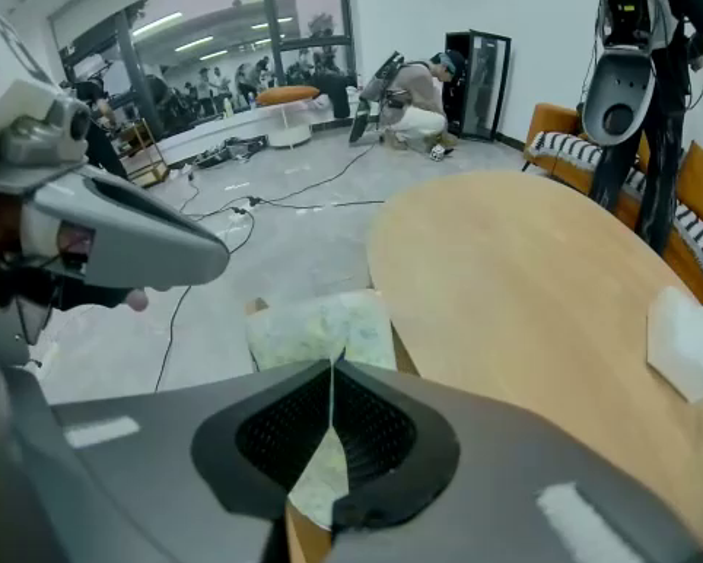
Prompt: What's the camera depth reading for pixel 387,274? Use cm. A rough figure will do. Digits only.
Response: 22

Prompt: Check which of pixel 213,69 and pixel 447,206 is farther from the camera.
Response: pixel 213,69

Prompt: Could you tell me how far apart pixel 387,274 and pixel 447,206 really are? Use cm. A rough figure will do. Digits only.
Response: 16

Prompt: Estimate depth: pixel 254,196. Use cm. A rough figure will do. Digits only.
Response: 128

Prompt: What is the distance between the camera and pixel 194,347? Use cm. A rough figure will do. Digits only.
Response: 66

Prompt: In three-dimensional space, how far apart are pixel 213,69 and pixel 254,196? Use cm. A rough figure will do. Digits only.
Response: 198

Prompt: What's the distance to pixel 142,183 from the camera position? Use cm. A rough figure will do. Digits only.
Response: 164

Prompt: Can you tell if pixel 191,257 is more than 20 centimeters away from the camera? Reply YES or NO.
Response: NO

